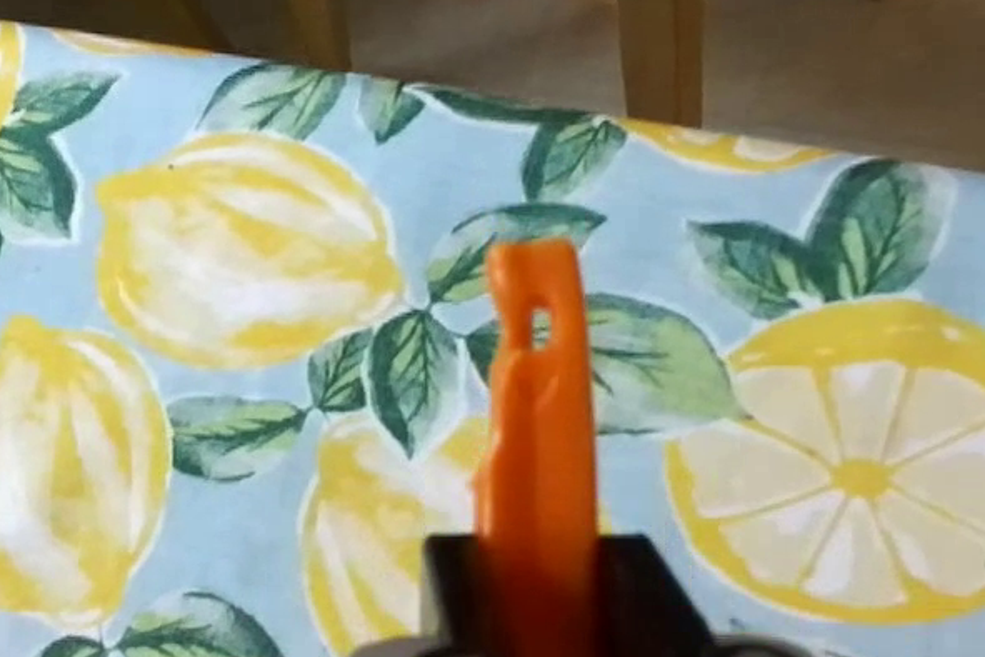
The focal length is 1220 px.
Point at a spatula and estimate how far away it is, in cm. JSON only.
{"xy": [544, 442], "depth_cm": 16.5}
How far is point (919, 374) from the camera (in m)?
0.262
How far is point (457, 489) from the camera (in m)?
0.278
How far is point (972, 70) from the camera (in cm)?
112.9
